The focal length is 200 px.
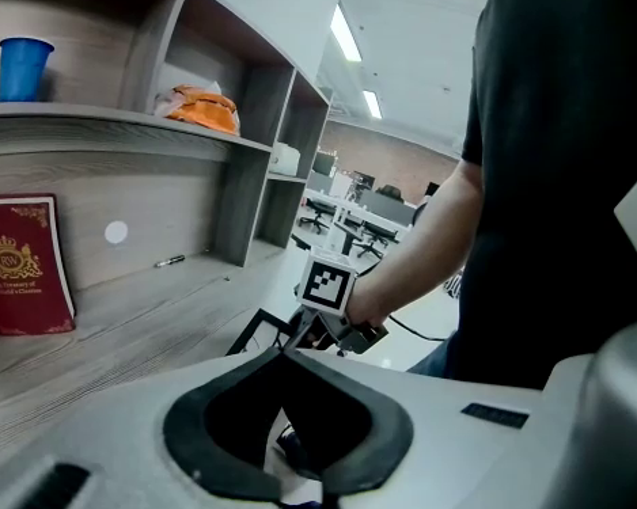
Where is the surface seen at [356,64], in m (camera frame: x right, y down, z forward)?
(0.771, -3.108, 2.684)

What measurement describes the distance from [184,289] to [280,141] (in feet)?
1.91

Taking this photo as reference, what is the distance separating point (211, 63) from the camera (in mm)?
304

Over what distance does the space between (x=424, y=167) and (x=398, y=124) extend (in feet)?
3.92

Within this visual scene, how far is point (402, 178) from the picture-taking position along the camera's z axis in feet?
15.37

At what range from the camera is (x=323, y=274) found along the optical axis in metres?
0.27

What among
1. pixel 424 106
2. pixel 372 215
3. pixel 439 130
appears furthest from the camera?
pixel 439 130

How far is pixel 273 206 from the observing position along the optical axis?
78.2cm

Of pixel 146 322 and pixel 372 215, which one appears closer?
pixel 146 322

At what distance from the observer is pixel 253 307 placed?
17.67 inches

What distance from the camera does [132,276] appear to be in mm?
353

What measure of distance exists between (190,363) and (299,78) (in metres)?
0.68

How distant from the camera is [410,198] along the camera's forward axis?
4720 mm

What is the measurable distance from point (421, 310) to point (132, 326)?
9.857 feet

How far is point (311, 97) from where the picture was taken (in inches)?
21.77

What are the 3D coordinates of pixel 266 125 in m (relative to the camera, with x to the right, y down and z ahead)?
(-0.116, -0.317, 0.438)

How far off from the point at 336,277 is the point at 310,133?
591 mm

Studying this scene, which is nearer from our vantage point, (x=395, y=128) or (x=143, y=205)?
(x=143, y=205)

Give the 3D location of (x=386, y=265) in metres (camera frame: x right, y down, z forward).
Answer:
(0.099, 0.016, 0.298)

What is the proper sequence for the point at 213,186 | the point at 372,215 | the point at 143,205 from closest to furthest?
the point at 143,205, the point at 213,186, the point at 372,215

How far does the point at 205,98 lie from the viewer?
11.45 inches

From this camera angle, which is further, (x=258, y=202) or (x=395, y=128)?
(x=395, y=128)

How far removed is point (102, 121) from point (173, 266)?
0.37 metres
